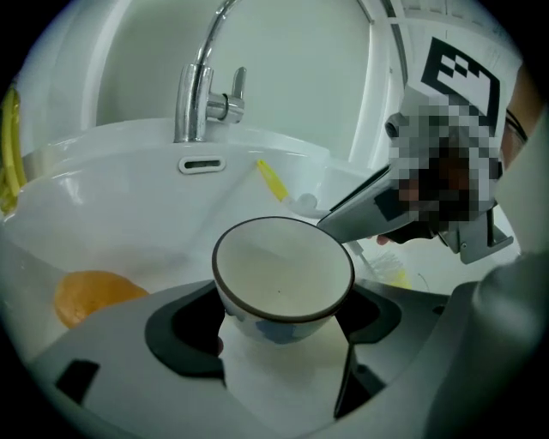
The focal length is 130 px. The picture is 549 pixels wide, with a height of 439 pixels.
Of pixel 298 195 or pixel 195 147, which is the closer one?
pixel 195 147

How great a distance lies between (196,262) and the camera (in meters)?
0.14

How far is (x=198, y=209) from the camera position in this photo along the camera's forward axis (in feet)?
0.47

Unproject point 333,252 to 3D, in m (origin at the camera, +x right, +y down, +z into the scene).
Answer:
(0.044, 0.027, 0.094)

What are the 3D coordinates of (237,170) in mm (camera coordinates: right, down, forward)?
(-54, -65, 168)

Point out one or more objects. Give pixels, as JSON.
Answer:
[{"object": "cup", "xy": [282, 279]}]

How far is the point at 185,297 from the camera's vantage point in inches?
2.78

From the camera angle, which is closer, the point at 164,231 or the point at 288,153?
the point at 164,231

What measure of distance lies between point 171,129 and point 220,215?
0.16 m

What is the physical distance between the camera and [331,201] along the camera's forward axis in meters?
0.30

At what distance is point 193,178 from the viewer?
131 millimetres

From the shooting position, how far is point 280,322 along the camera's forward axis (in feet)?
0.19

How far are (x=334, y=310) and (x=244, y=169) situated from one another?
0.19 m

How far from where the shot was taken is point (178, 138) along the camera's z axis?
130 millimetres

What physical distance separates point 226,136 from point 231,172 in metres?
0.10

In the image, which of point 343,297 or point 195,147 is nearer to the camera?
point 343,297

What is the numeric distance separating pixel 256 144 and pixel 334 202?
22.4cm

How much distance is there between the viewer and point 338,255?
9.3cm
